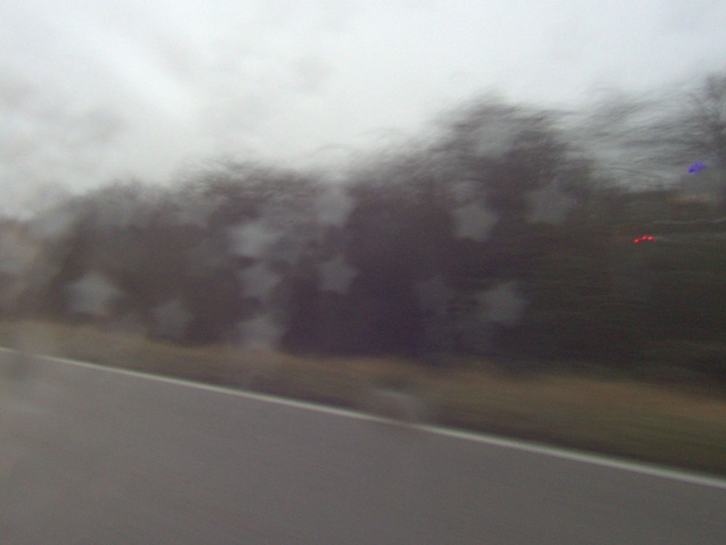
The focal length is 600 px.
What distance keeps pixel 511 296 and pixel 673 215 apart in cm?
262

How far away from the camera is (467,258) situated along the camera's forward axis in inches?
393

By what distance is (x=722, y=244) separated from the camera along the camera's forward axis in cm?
855

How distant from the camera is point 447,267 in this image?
10649 millimetres

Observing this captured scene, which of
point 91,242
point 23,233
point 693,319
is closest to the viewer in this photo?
point 693,319

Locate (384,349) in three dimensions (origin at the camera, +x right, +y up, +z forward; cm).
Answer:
(37, -137, 1121)

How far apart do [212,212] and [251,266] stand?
305 cm

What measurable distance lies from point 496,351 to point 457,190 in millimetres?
3458

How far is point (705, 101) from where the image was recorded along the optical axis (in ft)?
39.6

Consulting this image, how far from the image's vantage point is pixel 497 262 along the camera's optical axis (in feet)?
31.9

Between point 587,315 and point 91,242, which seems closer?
point 587,315

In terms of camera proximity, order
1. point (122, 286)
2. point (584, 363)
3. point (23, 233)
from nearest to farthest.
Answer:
point (584, 363)
point (122, 286)
point (23, 233)

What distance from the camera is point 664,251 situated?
875cm

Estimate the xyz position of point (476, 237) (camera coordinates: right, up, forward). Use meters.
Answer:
(1.94, 0.59, 10.72)

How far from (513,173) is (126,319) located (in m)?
10.8

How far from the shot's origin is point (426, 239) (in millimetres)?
11229

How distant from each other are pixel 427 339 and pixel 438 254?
5.48ft

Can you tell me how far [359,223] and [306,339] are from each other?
2.50 meters

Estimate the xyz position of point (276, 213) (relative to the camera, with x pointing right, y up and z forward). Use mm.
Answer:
(-2536, 1684, 17282)

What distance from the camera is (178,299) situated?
14.7 meters

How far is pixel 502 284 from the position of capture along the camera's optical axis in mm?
9178

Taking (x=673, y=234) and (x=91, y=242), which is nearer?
(x=673, y=234)

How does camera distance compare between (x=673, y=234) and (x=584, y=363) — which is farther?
(x=584, y=363)
